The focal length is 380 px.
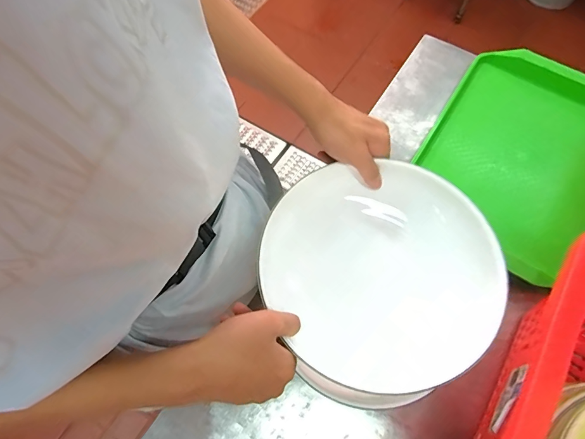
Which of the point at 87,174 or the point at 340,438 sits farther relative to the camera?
the point at 340,438

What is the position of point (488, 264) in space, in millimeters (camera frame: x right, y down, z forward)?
(204, 47, 391)

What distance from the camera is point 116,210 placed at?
0.246 meters

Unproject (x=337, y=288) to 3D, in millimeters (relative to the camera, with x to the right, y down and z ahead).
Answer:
(54, 83, 449)

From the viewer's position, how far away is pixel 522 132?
2.360ft

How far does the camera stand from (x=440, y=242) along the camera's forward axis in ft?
1.394

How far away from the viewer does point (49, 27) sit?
0.579 feet

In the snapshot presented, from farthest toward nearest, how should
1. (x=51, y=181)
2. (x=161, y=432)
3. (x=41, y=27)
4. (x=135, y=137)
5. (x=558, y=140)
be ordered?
1. (x=558, y=140)
2. (x=161, y=432)
3. (x=135, y=137)
4. (x=51, y=181)
5. (x=41, y=27)

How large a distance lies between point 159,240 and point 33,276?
3.07 inches

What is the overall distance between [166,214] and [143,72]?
9.7 centimetres

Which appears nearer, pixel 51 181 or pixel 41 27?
pixel 41 27

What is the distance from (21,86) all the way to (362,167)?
1.037 ft

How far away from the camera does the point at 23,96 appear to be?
18.1 centimetres

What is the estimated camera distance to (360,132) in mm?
408

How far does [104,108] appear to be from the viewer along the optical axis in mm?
212

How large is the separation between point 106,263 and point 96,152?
0.258 feet

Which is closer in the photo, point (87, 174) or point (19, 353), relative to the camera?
point (87, 174)

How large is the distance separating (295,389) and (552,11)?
7.332 feet

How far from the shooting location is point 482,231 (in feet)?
1.306

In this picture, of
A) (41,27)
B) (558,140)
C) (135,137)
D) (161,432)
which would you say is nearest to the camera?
(41,27)

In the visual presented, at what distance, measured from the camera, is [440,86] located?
2.304 feet

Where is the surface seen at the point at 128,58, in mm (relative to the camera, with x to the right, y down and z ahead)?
(-92, -91, 213)

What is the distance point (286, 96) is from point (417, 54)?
0.453 m
